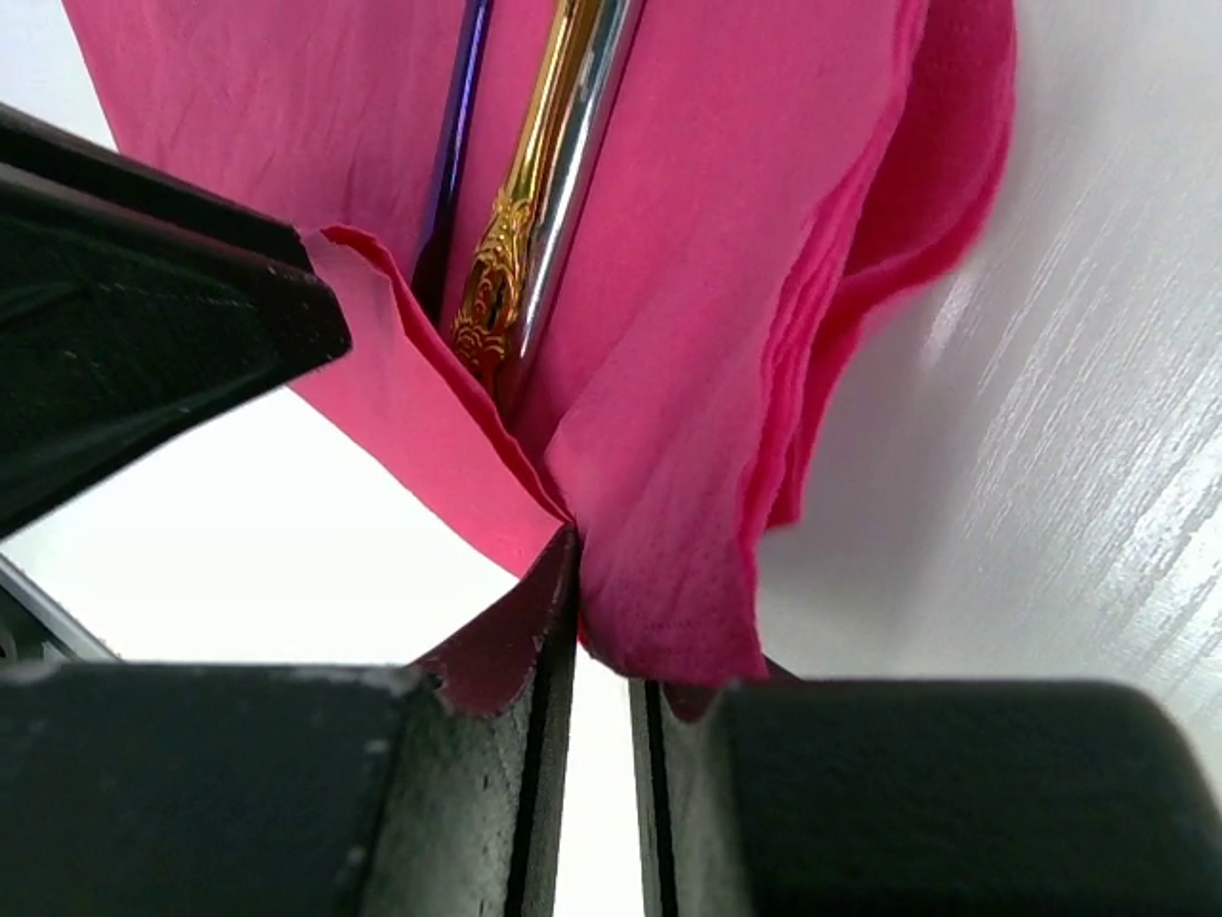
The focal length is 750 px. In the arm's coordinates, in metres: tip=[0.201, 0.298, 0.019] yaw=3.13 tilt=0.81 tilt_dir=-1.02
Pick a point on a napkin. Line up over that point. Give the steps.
Napkin: at (804, 161)
Going straight down, the gripper lands at: (613, 540)
Error right in the image ≈ 0.037 m
Error up in the image ≈ 0.069 m
Image right, in the arm's axes = (cos(yaw), sin(yaw)) = (cos(3.13), sin(3.13)) = (-1.000, 0.012)
Image up, in the arm's axes = (-sin(yaw), cos(yaw)) = (-0.012, -1.000)
Move = error right · image right + error up · image up = 0.037 · (-1.000, 0.012) + 0.069 · (-0.012, -1.000) = (-0.038, -0.069) m
Goal = tip + move = (0.201, 0.298) + (-0.038, -0.069) = (0.163, 0.229) m
Distance to move = √((-0.038)² + (-0.069)²) = 0.079 m
Lined up before moving (within 0.02 m)? 0.079 ≥ 0.02, so no
